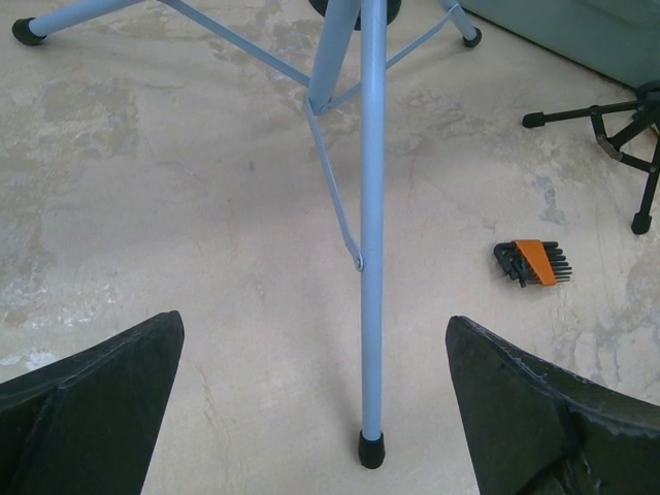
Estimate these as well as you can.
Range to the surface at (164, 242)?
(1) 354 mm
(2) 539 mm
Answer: 1
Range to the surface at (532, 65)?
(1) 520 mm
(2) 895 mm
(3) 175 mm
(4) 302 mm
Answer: 1
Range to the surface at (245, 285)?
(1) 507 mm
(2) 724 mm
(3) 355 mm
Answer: 3
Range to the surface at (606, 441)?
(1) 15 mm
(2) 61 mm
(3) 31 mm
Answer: 2
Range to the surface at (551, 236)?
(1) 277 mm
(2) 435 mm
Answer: 2
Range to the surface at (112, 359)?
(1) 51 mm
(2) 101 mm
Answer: 2
